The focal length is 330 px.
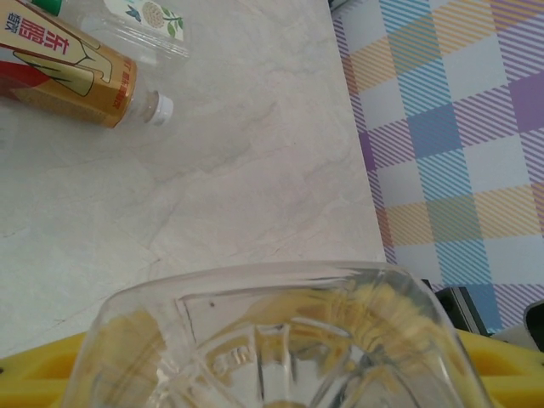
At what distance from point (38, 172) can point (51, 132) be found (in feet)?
0.126

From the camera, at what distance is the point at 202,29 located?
0.429 m

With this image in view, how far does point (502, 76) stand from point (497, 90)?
24mm

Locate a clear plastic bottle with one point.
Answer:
[280, 340]

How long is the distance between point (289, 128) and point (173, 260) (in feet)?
0.925

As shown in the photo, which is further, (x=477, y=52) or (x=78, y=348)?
(x=477, y=52)

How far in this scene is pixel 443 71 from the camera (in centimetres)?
62.5

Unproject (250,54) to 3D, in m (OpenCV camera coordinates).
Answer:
(-0.025, -0.220, 0.487)

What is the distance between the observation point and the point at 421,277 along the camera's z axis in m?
0.710

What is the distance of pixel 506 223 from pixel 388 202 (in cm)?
21.9

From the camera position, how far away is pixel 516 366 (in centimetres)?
6.3

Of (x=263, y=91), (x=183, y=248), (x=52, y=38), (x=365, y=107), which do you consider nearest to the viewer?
(x=52, y=38)

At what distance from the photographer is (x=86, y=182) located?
30.1 centimetres

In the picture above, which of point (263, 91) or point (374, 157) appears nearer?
point (263, 91)

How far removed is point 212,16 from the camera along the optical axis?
0.445m

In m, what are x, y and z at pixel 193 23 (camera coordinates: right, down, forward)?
(-0.093, -0.230, 0.419)

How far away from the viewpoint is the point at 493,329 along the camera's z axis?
2.069ft

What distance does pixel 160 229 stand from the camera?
34.5cm

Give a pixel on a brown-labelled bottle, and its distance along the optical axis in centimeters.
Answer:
(76, 71), 24.9 centimeters
